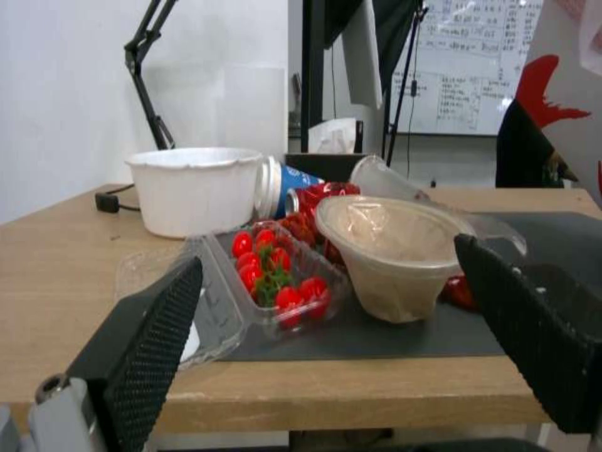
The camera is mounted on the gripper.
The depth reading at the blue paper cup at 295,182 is 520 mm.
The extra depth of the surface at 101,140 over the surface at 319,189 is 253 mm.
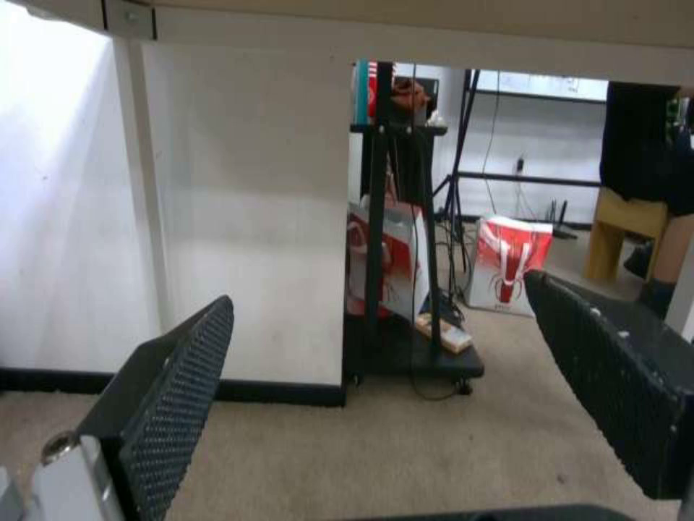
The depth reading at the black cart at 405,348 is 1074 mm.
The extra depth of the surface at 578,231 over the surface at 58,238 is 2101 mm.
